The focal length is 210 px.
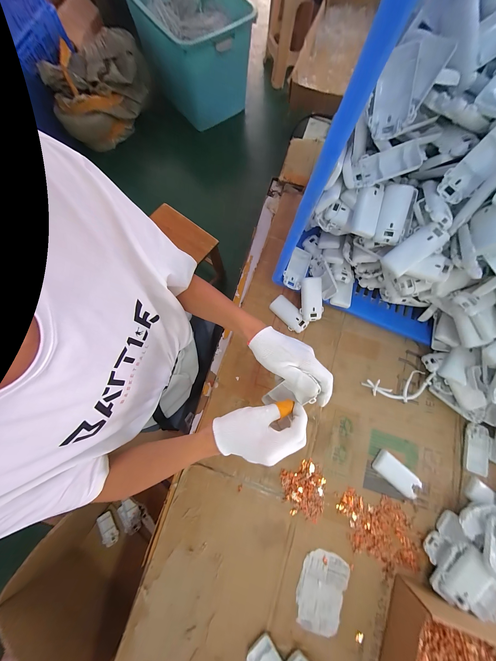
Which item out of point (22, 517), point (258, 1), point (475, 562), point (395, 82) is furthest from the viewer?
point (258, 1)

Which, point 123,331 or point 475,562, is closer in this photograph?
point 123,331

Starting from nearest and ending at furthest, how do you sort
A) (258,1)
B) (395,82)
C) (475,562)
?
(395,82)
(475,562)
(258,1)

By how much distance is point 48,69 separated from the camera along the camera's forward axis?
1040 mm

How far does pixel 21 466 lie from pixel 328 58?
3.895ft

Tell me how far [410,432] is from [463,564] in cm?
20.7

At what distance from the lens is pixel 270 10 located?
1645 millimetres

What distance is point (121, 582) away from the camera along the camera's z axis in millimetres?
618

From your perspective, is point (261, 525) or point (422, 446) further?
point (422, 446)

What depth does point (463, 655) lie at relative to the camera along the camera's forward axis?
33.7 centimetres

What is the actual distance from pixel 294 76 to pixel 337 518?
1108mm

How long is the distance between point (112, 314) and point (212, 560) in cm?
45.9

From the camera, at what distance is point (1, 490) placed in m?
0.205

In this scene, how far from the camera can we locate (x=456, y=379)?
407 mm

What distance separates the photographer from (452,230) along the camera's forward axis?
33.8 centimetres

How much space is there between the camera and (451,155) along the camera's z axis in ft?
1.064

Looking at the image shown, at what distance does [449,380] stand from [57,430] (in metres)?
0.637

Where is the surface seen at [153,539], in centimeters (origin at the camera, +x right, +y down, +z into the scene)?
(-17.4, 38.5, 39.0)

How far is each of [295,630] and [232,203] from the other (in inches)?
87.97

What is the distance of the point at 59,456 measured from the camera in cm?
24.9

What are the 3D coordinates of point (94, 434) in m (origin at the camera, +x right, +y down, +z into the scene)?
(-0.207, 0.141, 0.286)

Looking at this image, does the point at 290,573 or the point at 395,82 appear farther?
the point at 290,573

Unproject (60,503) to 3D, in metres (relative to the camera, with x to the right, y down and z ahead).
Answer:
(-0.243, 0.225, 0.275)
